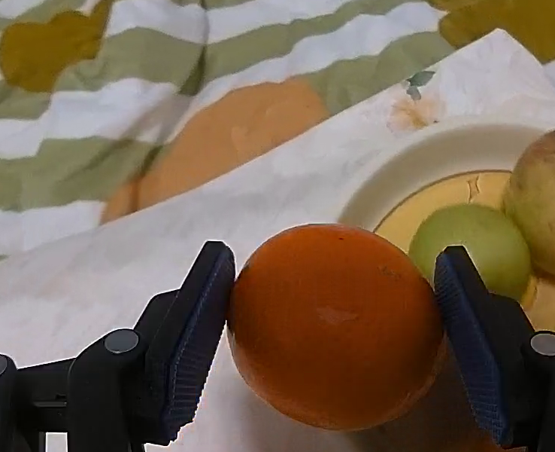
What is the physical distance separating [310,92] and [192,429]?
332 millimetres

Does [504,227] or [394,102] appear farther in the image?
[394,102]

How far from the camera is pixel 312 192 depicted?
24.7 centimetres

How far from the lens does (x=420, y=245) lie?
0.596 ft

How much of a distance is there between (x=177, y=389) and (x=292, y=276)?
37 millimetres

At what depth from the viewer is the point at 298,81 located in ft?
1.464

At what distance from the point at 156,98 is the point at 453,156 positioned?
32.5cm

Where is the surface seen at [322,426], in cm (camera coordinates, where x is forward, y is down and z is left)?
(10.2, 4.7, -0.9)

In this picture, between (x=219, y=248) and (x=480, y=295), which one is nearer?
(x=480, y=295)

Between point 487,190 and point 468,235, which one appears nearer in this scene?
point 468,235

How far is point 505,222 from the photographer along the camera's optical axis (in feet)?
0.568

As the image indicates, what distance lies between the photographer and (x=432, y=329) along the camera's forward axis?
10.2 centimetres

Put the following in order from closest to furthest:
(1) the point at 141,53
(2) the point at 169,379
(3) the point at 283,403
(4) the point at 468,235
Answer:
(2) the point at 169,379 → (3) the point at 283,403 → (4) the point at 468,235 → (1) the point at 141,53

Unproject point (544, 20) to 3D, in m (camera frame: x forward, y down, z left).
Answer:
(0.385, -0.204, -0.275)

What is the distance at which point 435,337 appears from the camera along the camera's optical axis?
103 mm

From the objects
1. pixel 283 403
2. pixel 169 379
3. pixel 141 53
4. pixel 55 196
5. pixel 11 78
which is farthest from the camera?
pixel 11 78

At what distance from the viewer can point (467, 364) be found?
0.089 m

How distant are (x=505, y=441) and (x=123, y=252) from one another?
21.4 centimetres

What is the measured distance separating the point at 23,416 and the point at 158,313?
0.124 ft

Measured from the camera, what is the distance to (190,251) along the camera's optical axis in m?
0.237

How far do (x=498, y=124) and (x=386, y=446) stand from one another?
6.32 inches

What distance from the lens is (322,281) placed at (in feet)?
0.328

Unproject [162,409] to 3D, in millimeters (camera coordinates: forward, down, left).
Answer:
(75, 32, 20)
